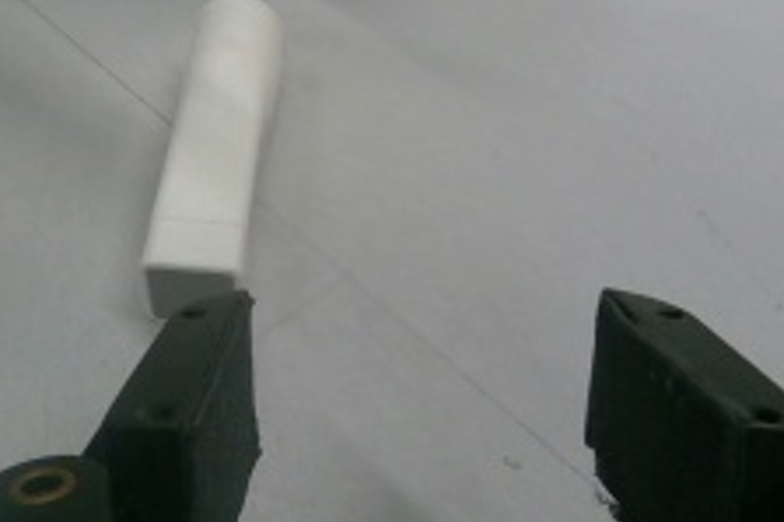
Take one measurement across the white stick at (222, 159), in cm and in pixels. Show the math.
True size ≈ 1.9 cm
Opposite edges: (171, 150), (257, 166)
Size in pixels = √((257 − 171)² + (166 − 150)²) = 87 px
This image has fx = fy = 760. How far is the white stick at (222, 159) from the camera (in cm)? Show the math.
Depth = focal length × true size / size in pixels = 760 × 1.9 / 87 = 16.6 cm
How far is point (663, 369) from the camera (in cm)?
8.2
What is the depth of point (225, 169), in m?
0.16
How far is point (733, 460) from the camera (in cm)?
7.0
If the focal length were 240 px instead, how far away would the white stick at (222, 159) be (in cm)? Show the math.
Depth = focal length × true size / size in pixels = 240 × 1.9 / 87 = 5.2 cm
